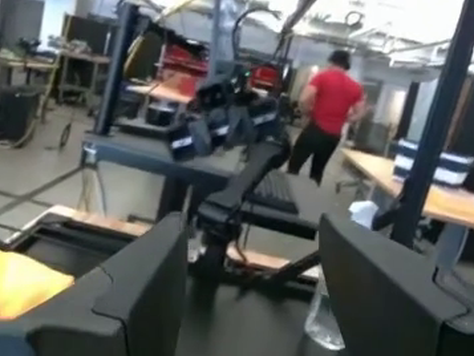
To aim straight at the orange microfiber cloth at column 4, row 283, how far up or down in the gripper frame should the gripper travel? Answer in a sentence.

From the hand camera's perspective, the orange microfiber cloth is offset from the gripper centerline by 22.6 centimeters down.

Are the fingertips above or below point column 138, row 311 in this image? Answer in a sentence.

The fingertips appear above point column 138, row 311 in the image.

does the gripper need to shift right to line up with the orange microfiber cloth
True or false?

False.

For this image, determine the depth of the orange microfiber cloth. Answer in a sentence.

Measured from the camera, the orange microfiber cloth is 45.2 centimeters away.

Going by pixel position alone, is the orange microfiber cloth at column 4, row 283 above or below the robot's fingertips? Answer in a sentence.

The orange microfiber cloth at column 4, row 283 appears below the robot's fingertips in the photo.

